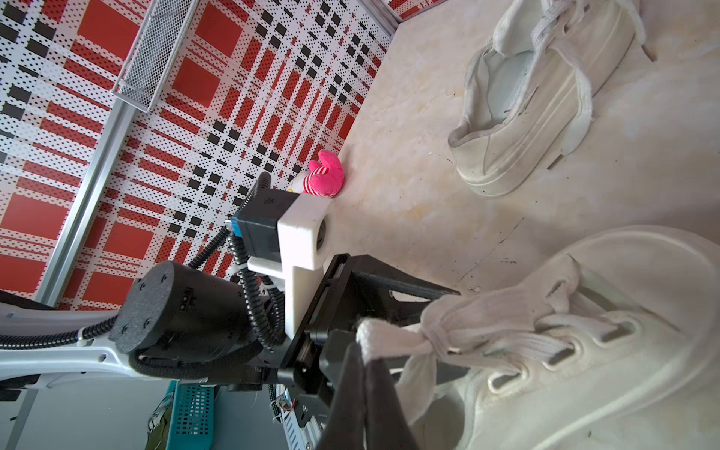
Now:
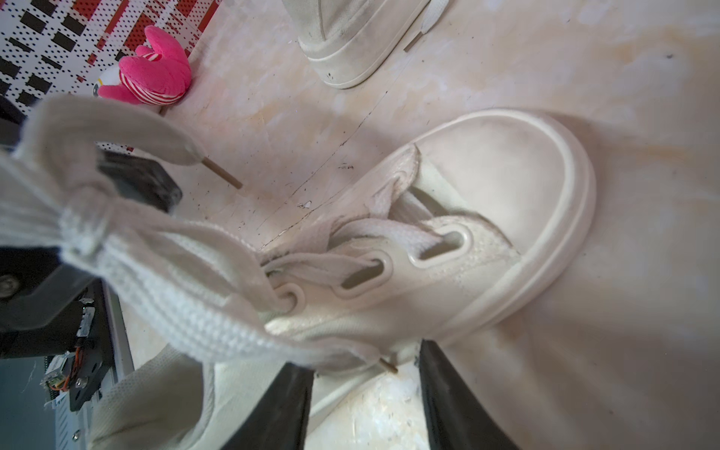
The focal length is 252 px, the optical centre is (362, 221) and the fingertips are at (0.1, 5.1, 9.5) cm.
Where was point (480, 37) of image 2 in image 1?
[623, 160]
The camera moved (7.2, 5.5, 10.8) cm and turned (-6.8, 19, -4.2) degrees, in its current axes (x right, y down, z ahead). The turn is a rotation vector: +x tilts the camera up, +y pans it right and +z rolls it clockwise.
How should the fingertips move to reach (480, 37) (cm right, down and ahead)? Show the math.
In image 1: (623, 160)
Lens distortion: small
Without the rotation = (623, 160) rotated by (6.8, -19, 4.2) degrees = (498, 158)
Parallax in y = 158 - 37 = 121 px
Pixels from centre = 158 - 221 = -63 px
Depth = (focal length * move down - pixels from centre * move ahead) / parallax = (252 * 5.5 - (-63) * 10.8) / 121 = (1386 - (-680.4)) / 121 = 2066.4 / 121 = 17.1 cm
Right of the camera: about 8.0 cm
Down from the camera: about -11.7 cm
Offset = (right, down, depth) - fingertips = (8.0, -11.7, 17.1) - (0.1, 5.1, 9.5) = (7.9, -16.8, 7.6) cm
Would the fingertips close on that exact spot? no
